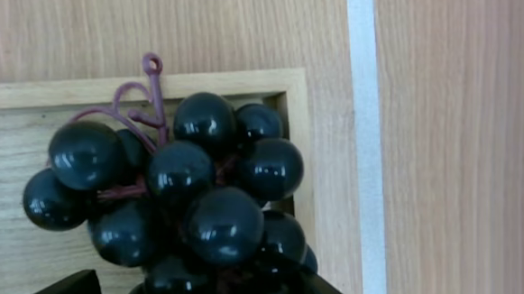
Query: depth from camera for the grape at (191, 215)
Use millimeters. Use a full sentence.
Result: From the lens, the grape at (191, 215) is about 90 mm away.
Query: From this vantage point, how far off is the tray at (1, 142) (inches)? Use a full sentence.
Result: The camera sees the tray at (1, 142) at a depth of 5.1 in.
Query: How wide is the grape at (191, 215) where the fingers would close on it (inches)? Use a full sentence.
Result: From the image, the width of the grape at (191, 215) is estimated at 0.8 in.
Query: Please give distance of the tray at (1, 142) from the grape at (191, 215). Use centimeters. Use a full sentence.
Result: In the real scene, the tray at (1, 142) and the grape at (191, 215) are separated by 9.0 cm, point to point.
